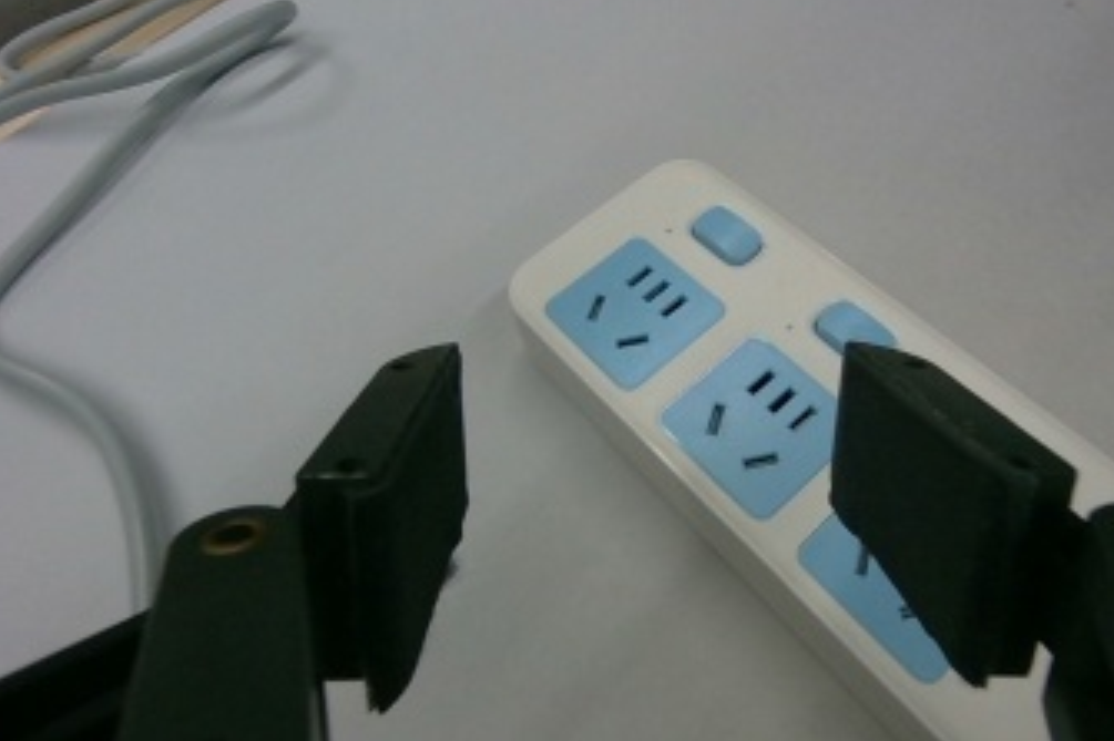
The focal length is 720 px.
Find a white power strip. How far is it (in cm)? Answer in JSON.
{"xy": [690, 314], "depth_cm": 18.1}
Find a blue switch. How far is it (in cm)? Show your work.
Location: (726, 234)
Edges: (701, 214), (752, 257)
Span in the image = √((752 - 701)² + (257 - 214)²) = 67 px
True span ≈ 1.8 cm
Distance from the camera = focal length · true span / span in the image = 720 · 1.8 / 67 = 19.3 cm
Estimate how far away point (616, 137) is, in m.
0.255
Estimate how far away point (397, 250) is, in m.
0.238
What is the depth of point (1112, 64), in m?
0.253
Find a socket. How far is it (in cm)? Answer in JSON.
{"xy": [636, 307], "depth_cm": 18.4}
